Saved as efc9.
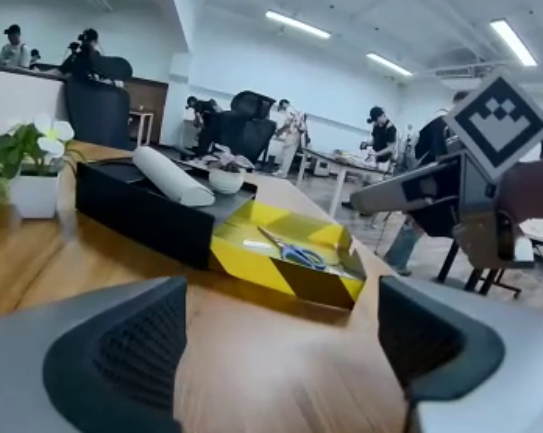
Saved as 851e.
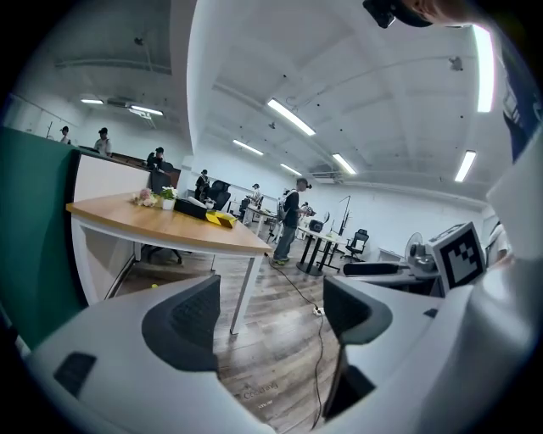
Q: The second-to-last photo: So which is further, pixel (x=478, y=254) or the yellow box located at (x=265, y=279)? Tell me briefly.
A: The yellow box located at (x=265, y=279), I'd say.
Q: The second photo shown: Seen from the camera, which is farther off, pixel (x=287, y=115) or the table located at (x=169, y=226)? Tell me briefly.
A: Pixel (x=287, y=115) lies farther out.
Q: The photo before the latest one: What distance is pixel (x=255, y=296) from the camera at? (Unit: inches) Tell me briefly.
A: It's about 11.3 inches away.
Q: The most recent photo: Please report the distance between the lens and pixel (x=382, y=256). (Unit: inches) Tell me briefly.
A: Roughly 132.9 inches.
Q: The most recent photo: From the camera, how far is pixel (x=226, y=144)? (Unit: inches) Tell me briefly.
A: Its depth is about 186.6 inches.
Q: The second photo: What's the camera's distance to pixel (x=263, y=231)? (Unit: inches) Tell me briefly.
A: I'd estimate 180.1 inches.
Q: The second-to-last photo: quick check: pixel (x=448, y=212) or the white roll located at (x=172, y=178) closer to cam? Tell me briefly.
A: Should be pixel (x=448, y=212).
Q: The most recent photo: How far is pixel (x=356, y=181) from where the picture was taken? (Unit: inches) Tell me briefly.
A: That's 179.2 inches.
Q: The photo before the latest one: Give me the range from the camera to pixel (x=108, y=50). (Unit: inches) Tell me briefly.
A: 132.6 inches, roughly.
